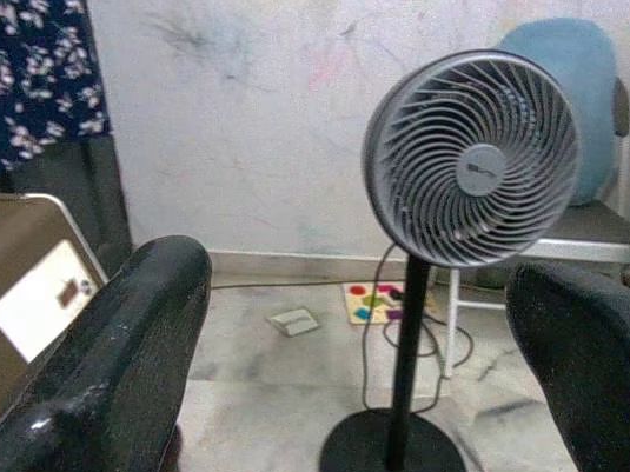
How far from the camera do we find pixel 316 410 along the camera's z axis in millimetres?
1079

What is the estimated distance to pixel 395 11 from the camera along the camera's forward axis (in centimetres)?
123.8

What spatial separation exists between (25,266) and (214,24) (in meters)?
1.09

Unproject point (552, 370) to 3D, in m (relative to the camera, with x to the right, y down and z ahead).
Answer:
(0.044, 0.025, 0.086)

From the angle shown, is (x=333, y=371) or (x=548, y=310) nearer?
(x=548, y=310)

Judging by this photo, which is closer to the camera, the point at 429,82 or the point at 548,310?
the point at 548,310

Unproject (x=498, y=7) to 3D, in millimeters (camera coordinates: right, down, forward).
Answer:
(477, -592, 1227)

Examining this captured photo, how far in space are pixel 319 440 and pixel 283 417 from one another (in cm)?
10.2

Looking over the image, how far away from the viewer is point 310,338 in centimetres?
128.8

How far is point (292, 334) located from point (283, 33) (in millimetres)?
802

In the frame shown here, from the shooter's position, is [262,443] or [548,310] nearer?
[548,310]

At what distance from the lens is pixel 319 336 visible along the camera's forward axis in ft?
4.26

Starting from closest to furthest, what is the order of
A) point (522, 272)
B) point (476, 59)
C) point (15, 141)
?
point (522, 272)
point (476, 59)
point (15, 141)

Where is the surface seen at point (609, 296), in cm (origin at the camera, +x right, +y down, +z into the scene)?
(4.7, 1.0, 7.4)

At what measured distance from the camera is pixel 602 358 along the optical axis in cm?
7.0

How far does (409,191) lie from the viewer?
58.6cm

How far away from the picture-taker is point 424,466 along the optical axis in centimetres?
93.3

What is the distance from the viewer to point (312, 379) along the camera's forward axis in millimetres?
1161

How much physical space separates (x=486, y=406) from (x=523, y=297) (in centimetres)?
112.6

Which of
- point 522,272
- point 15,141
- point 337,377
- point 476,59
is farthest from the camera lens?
point 337,377

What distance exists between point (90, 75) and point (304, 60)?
529mm

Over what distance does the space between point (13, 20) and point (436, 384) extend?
1.18 metres

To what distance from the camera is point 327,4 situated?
1235mm
